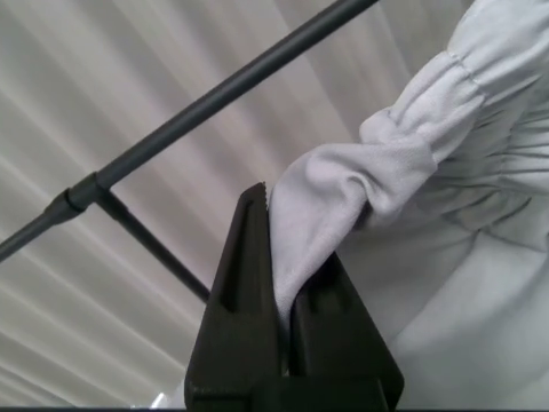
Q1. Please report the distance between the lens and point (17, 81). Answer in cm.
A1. 86.3 cm.

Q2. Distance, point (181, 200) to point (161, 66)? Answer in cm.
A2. 40.7 cm.

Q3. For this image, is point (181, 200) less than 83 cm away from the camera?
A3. Nope.

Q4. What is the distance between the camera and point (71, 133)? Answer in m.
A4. 0.960 m.

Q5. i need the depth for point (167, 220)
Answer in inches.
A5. 45.5 in.

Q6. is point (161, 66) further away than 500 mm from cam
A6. Yep.

